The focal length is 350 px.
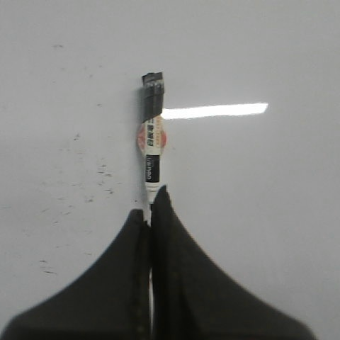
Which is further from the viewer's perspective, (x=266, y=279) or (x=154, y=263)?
(x=266, y=279)

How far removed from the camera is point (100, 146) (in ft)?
1.178

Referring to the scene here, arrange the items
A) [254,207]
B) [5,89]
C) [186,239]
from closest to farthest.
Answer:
[186,239], [5,89], [254,207]

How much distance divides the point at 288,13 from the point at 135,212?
1.064ft

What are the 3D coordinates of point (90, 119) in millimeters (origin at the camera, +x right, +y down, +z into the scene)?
(-82, -52, 354)

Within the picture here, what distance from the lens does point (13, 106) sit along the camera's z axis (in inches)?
13.57

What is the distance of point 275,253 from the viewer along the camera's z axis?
1.277 ft

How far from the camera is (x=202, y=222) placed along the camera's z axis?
37.9 cm

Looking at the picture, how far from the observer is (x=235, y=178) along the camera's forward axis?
37.7 cm

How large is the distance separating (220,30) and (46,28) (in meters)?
0.175

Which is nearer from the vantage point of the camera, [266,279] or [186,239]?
[186,239]

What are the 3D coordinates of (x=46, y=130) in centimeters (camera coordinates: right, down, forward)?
(-12.6, -4.0, 35.1)

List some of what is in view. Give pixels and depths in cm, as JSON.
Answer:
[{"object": "marker", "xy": [151, 152], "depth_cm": 34.0}, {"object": "whiteboard", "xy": [294, 212], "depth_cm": 38.6}]

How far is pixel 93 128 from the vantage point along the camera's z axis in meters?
0.356

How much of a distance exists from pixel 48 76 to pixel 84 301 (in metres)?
0.321

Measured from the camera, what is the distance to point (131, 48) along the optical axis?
34.7 centimetres

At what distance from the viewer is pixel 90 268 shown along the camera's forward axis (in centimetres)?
8.4

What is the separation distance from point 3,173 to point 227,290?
0.335 meters
